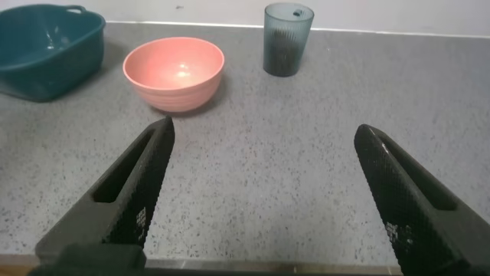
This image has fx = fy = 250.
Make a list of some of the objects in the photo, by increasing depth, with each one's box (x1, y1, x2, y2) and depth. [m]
1. blue-gray ribbed cup: [263, 3, 314, 77], 0.402 m
2. pink bowl: [123, 38, 224, 112], 0.434 m
3. teal plastic basin: [0, 5, 106, 101], 0.498 m

